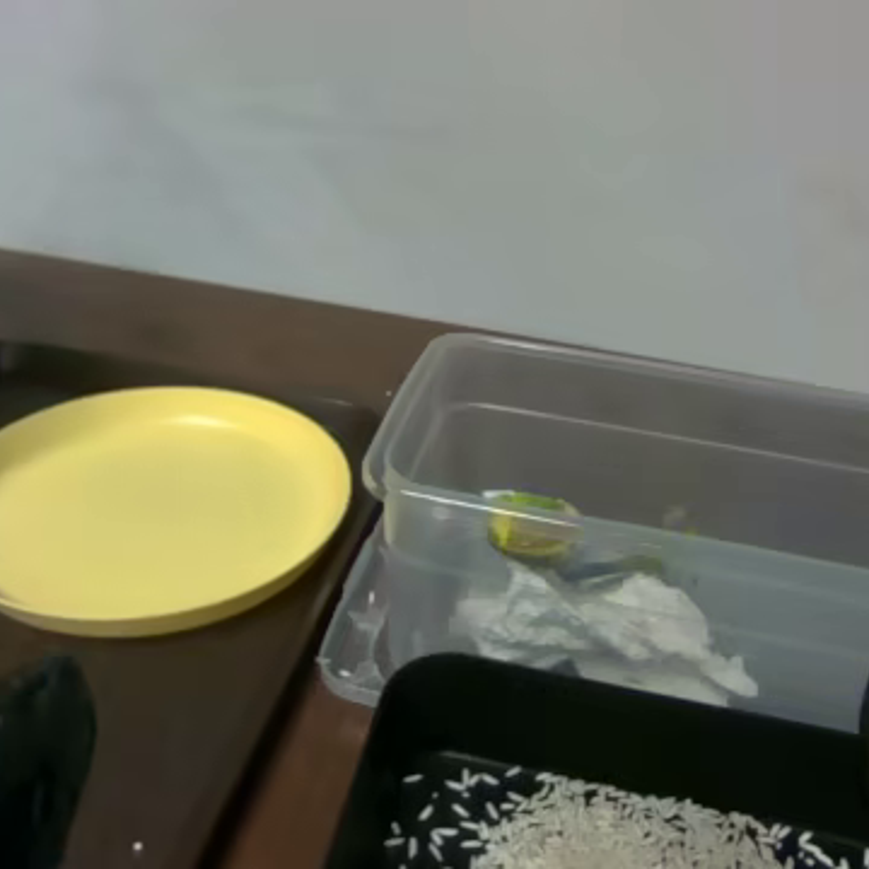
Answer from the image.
> The distance from the gripper fingertips to the plate at [143, 503] is what?
32.9 cm
